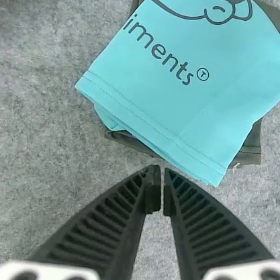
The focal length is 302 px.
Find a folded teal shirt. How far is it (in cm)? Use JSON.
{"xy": [196, 78], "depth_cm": 26.6}
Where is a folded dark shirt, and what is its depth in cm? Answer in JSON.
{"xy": [255, 149], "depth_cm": 30.1}
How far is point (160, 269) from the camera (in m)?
0.31
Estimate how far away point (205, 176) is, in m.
0.25
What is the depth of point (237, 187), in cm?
32.5
